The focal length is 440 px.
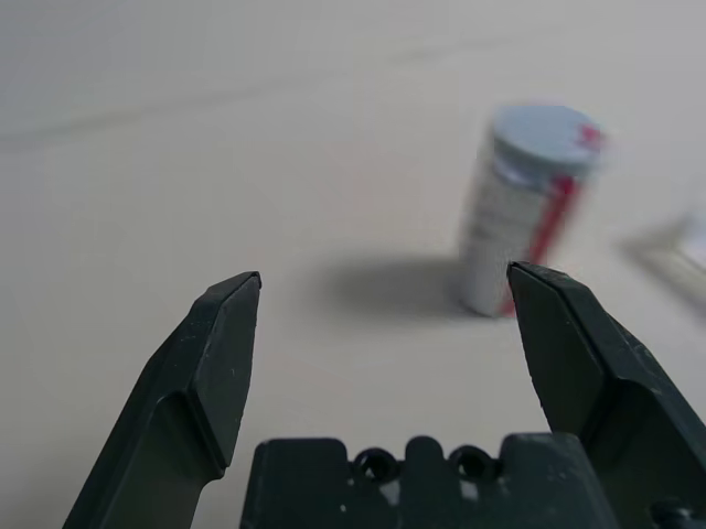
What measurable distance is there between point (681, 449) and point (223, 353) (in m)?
0.084

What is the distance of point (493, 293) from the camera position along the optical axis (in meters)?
0.235

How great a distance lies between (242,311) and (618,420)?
0.275 feet

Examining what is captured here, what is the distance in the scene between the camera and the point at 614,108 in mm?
405

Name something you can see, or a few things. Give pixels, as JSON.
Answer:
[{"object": "bottle", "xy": [519, 226]}]

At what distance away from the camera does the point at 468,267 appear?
238 millimetres

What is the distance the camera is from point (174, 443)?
0.263ft

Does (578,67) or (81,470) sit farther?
(578,67)

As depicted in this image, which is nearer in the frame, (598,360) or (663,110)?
(598,360)

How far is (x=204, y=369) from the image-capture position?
0.276ft

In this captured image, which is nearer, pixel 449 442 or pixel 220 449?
pixel 220 449

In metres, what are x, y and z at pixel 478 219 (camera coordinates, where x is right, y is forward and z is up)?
(0.060, 0.213, 0.023)

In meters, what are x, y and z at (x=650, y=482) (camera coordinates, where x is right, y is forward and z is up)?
(0.049, 0.072, -0.036)

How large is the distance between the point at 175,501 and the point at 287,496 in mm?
34

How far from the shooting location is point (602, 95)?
16.51 inches

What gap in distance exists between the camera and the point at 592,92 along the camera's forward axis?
1.390ft

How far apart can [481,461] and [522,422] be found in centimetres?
17.8

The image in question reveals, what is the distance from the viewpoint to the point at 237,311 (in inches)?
4.19
